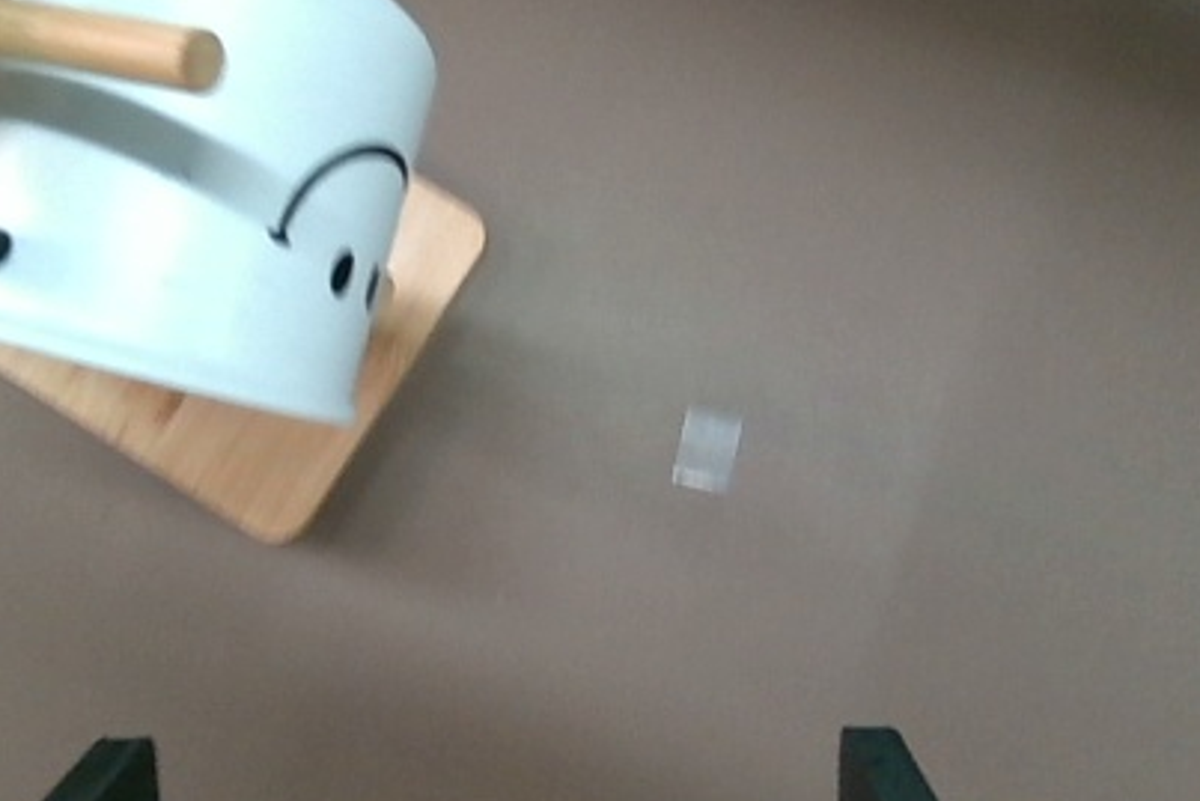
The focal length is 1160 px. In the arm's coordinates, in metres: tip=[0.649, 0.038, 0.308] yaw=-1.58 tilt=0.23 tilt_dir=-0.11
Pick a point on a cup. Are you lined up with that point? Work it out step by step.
Cup: pixel (168, 162)
Where the gripper would land: (540, 580)
Error right in the picture: about -0.060 m
Error up in the picture: about 0.097 m
Picture right, in the arm's axes = (cos(yaw), sin(yaw)) = (cos(-1.58), sin(-1.58)) = (-0.009, -1.000)
Picture up, in the arm's axes = (-sin(yaw), cos(yaw)) = (1.000, -0.009)
Move = error right * picture right + error up * picture up = -0.060 * (-0.009, -1.000) + 0.097 * (1.000, -0.009) = (0.098, 0.059) m
Goal = tip + move = (0.649, 0.038) + (0.098, 0.059) = (0.747, 0.097) m
Distance to move = sqrt(0.098^2 + 0.059^2) = 0.114 m
Lined up (within 0.02 m)? 0.114 >= 0.02, so no
